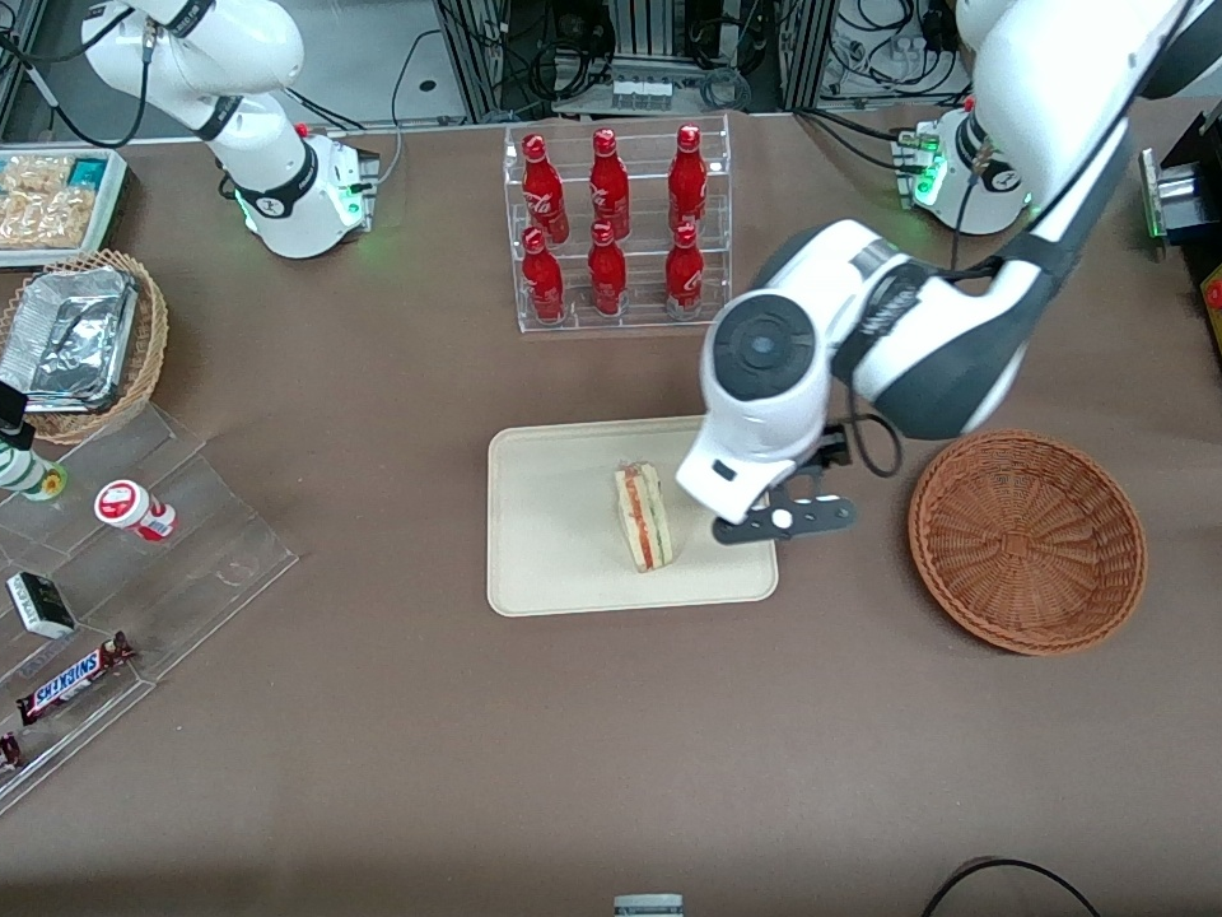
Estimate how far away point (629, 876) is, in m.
0.95
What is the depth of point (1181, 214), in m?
1.22
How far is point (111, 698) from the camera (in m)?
1.05
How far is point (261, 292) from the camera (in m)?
1.29
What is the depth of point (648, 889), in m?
0.95
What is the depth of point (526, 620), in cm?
107.1
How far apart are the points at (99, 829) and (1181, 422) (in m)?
1.49
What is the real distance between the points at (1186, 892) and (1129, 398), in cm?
61.4
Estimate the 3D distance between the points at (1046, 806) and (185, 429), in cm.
123.7
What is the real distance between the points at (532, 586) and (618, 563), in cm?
11.5
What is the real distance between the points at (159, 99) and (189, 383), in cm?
40.3
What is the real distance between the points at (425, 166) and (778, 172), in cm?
57.7
